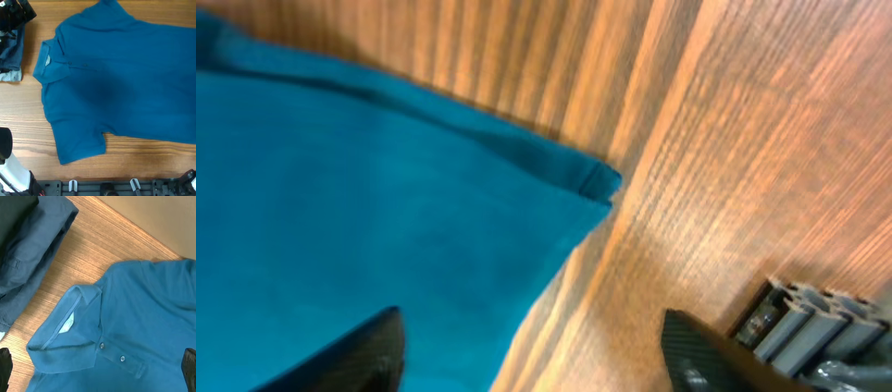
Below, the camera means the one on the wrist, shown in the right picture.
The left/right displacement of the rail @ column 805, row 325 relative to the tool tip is 0.12 meters right.
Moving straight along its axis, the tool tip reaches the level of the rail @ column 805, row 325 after 0.05 meters.
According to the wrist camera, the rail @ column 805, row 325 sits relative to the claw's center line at 0.05 meters down.
